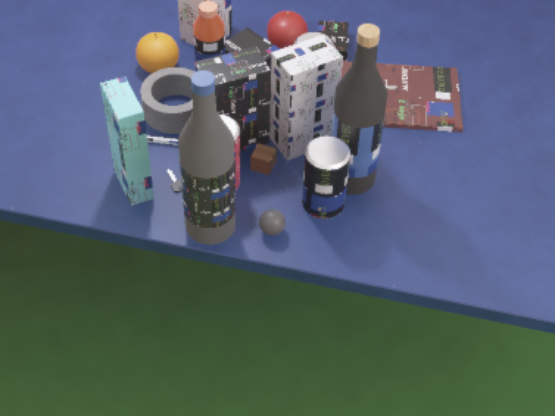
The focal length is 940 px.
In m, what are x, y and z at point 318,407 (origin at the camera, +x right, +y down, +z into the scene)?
(0.089, 0.431, 2.047)

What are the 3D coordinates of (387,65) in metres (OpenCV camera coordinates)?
(0.195, -0.253, 1.651)

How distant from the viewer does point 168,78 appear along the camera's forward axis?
157.4 centimetres

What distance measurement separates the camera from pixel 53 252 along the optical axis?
7.533 ft

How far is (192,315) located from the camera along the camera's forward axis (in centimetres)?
219.0

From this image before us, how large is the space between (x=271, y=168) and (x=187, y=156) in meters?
0.252

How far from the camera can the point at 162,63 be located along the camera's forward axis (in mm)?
1595

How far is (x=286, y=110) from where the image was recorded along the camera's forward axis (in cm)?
143.7

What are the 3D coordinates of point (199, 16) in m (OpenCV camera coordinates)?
(-0.130, -0.319, 1.559)

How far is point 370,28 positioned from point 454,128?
356mm

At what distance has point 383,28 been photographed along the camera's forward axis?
5.671 ft

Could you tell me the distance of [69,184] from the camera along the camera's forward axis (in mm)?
1474

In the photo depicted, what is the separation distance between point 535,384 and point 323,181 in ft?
3.222

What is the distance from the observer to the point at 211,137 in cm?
124.7

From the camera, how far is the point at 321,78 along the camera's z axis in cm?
141.0
